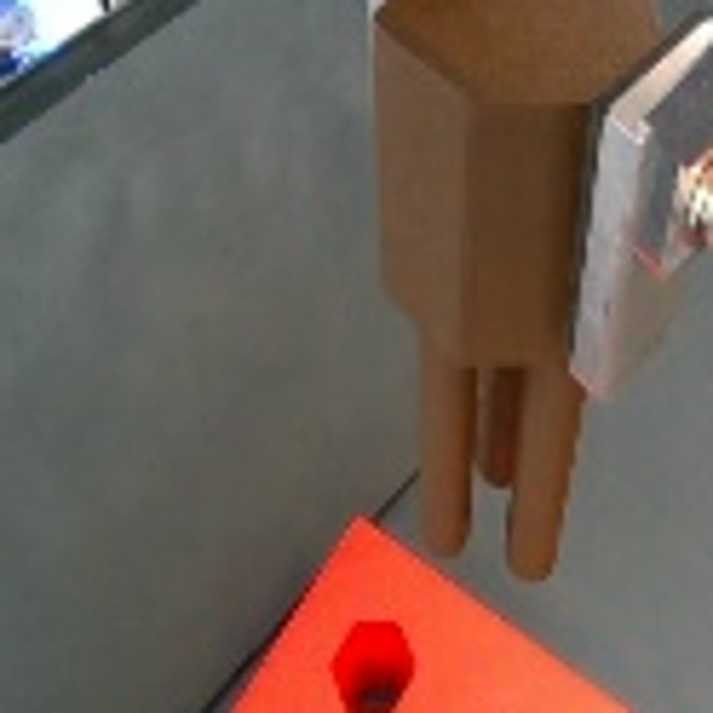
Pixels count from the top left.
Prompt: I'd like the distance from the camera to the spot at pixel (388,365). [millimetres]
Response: roughly 477 millimetres

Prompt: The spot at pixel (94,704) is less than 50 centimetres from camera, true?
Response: yes

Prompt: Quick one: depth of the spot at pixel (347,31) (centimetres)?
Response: roughly 47.4 centimetres

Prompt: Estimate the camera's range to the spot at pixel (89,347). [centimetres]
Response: roughly 41.4 centimetres

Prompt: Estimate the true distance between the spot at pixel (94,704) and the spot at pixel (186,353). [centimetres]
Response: roughly 12.5 centimetres

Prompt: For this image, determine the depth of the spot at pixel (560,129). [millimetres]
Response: roughly 120 millimetres

